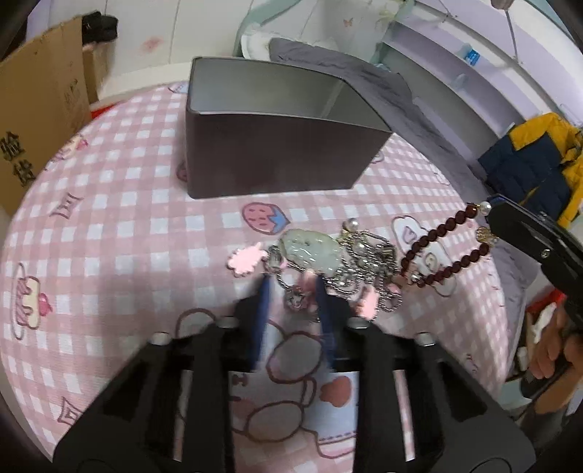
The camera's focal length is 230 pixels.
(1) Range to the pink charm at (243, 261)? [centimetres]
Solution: 12.5 centimetres.
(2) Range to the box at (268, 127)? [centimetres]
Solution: 11.1 centimetres.
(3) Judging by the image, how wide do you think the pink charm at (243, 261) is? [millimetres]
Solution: 14 millimetres.
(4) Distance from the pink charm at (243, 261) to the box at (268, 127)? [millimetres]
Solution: 76 millimetres.
